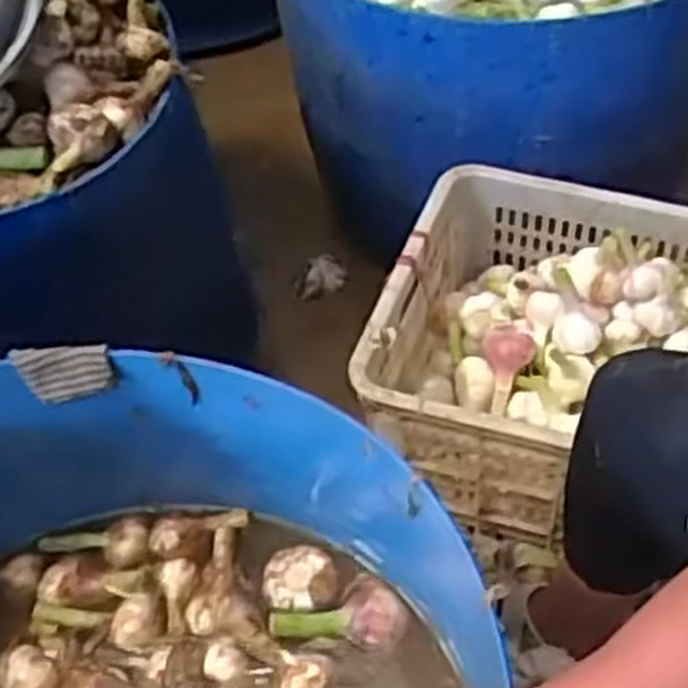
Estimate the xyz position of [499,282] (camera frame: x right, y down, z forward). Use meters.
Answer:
(0.200, -0.078, 1.213)

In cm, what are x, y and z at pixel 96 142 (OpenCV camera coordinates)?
(-23.3, -19.1, 94.9)

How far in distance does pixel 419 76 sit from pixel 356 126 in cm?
16.0

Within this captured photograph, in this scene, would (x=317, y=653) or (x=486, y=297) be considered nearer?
(x=317, y=653)

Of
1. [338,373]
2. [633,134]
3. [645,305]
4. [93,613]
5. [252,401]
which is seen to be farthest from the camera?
[338,373]

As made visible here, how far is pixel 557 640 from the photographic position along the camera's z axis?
0.965m

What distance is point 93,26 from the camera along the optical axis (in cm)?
104.2

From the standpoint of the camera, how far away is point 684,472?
641 mm

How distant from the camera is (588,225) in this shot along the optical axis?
1.133 m

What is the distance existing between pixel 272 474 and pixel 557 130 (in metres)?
0.560

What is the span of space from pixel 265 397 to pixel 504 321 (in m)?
0.430

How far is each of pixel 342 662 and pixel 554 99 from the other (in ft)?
2.207

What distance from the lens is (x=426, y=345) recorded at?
124.0 cm

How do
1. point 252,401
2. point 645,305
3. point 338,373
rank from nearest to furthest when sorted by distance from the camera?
point 252,401
point 645,305
point 338,373

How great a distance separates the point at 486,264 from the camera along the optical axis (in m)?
1.258

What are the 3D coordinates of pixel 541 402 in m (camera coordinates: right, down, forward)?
(0.223, 0.066, 1.059)

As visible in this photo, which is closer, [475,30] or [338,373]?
[475,30]

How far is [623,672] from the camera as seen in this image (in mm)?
347

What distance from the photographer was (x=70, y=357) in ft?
2.602

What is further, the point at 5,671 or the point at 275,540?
the point at 275,540

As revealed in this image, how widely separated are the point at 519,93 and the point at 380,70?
0.165m

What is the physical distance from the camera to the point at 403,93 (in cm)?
114.3

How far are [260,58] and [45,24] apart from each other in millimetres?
869
